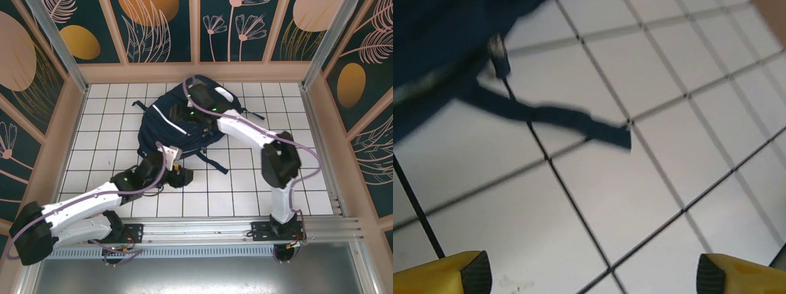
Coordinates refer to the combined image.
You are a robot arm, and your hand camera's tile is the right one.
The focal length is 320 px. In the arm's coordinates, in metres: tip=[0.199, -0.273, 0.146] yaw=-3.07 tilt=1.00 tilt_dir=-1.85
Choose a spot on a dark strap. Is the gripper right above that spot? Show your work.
Dark strap: at (558, 116)
Where the gripper would land: (491, 289)
Gap right in the picture: about 0.039 m
Gap up in the picture: about 0.139 m
Picture right, in the arm's axes = (cos(yaw), sin(yaw)) = (cos(-3.07), sin(-3.07)) = (-0.997, -0.072)
Picture up, in the arm's axes = (-sin(yaw), cos(yaw)) = (0.072, -0.997)
Move = gap right * picture right + gap up * picture up = 0.039 * (-0.997, -0.072) + 0.139 * (0.072, -0.997) = (-0.029, -0.141) m
Target = tip + move = (0.199, -0.273) + (-0.029, -0.141) = (0.170, -0.414) m
Length of the move = sqrt((-0.029)^2 + (-0.141)^2) = 0.144 m
Lined up (within 0.02 m)? 0.144 >= 0.02, so no
